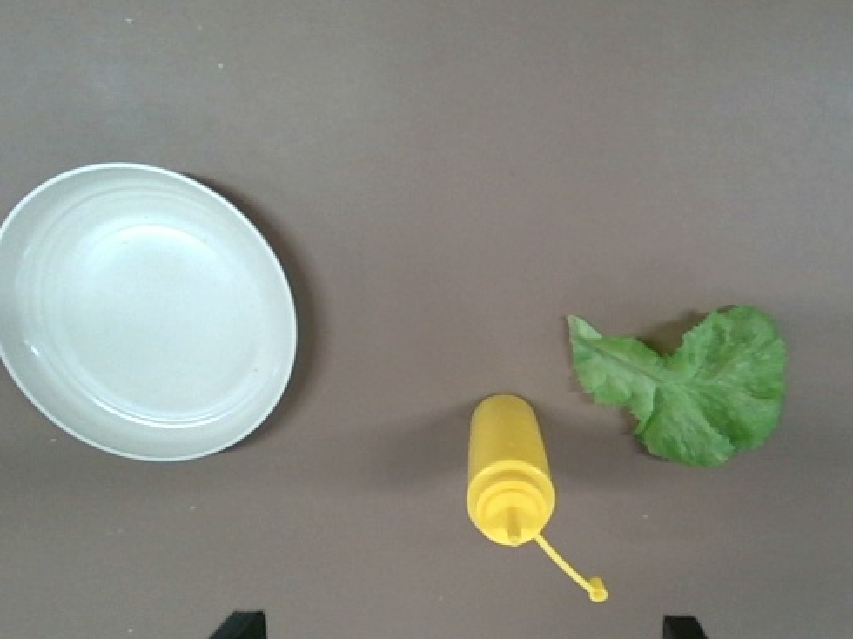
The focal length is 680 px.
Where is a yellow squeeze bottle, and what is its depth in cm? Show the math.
Pixel: (507, 467)
Edge pixels: (476, 526), (555, 494)
Apparent size = sqrt((555 - 476)**2 + (526 - 494)**2) = 85 px
Physical size ~ 4.6 cm
Depth = focal length * physical size / apparent size = 680 * 4.6 / 85 = 36.8 cm
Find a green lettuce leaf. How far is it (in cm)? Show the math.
Pixel: (691, 383)
Edge pixels: (589, 395), (783, 381)
Apparent size = sqrt((783 - 589)**2 + (395 - 381)**2) = 195 px
Physical size ~ 14.2 cm
Depth = focal length * physical size / apparent size = 680 * 14.2 / 195 = 49.5 cm
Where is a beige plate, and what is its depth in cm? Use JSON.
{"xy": [140, 309], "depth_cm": 45.4}
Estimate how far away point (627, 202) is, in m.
0.452
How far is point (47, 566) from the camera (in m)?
0.512
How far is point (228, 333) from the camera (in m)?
0.461
